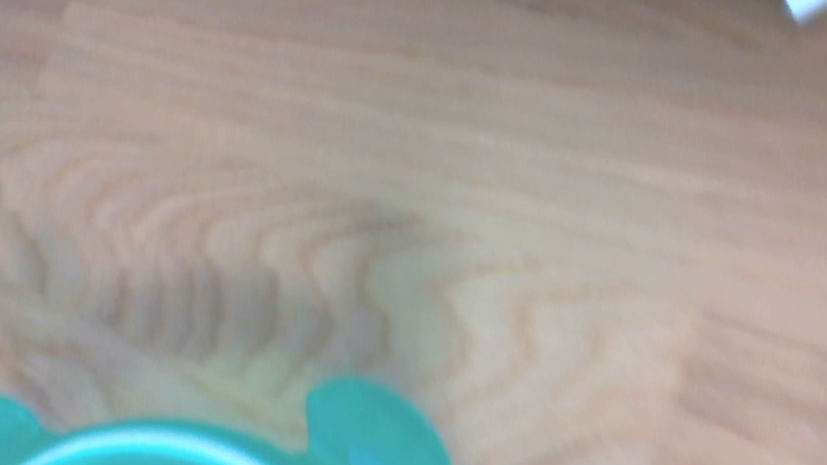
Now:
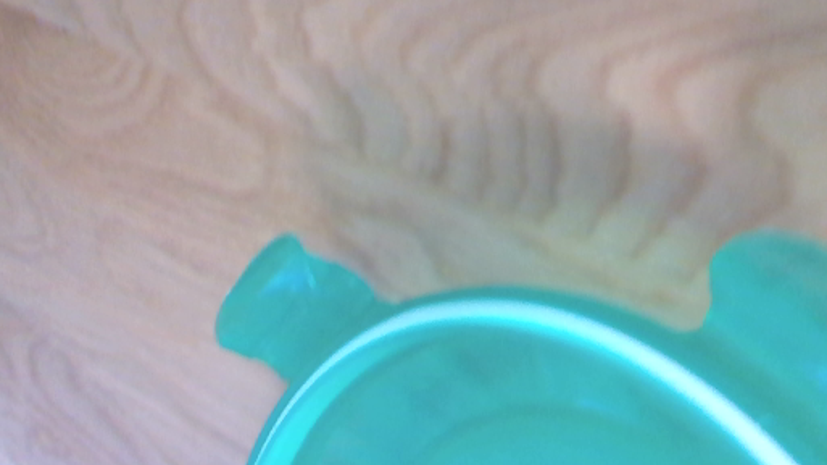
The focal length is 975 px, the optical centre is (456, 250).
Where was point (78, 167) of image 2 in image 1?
out of view
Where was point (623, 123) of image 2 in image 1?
[271, 282]
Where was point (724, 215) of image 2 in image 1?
[344, 360]
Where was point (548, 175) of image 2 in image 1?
[209, 322]
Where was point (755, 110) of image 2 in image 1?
[368, 279]
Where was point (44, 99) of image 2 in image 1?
out of view
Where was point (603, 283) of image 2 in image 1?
[250, 415]
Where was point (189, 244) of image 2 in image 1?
out of view
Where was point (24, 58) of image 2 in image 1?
out of view
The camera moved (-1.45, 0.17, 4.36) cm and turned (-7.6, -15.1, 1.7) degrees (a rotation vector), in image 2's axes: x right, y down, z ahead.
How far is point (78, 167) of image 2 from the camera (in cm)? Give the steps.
In image 1: out of view, so can't triangulate
Depth by eye ≈ 32.1 cm
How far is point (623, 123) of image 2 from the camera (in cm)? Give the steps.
In image 1: (271, 282)
Lens distortion: small
Without the rotation = (271, 282) rotated by (7.6, 15.1, -1.7) degrees = (529, 154)
Parallax in x = 529 − 623 = -94 px
Pixels from centre = 529 − 456 = 73 px
Depth = (focal length × move right − pixels from centre × move ahead) / parallax = (975 × (-1.45) − 73 × 4.36) / (-94) = (-1413.75 − 318.28) / (-94) = -1732.03 / (-94) = 18.4 cm
